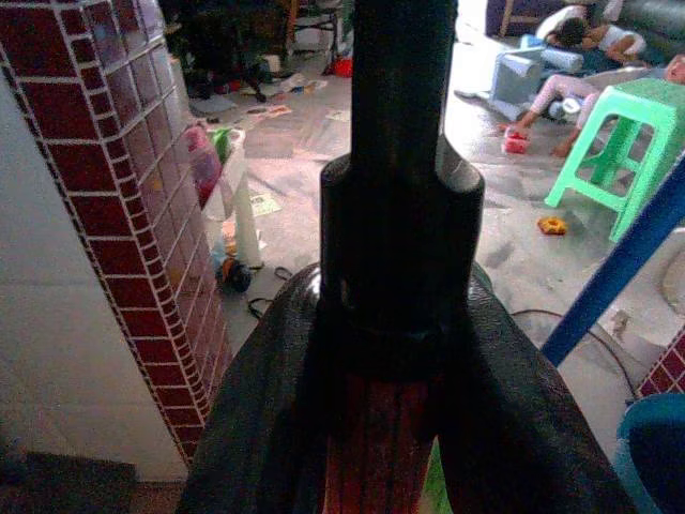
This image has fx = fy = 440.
Input: The spot at pixel (95,403) is how far from the camera? Reply in plain English.
Output: I'd estimate 62.4cm.
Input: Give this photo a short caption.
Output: Gripper's view of a cluttered room
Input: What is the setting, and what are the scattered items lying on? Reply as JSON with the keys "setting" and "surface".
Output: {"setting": "cluttered indoor room", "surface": "pale grey floor"}
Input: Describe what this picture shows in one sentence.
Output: A black gripper-like device is in front of a cluttered room with a tiled pillar on the left, a green plastic stool on the right, and people down low in the background.
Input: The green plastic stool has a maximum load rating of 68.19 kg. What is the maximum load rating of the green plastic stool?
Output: The green plastic stool is rated for a maximum load of 68.19 kg.
Input: distance the point at pixel (377,450) and the spot at pixel (597,122)
Reply in plain English.
Output: Somewhere around 154.2cm.
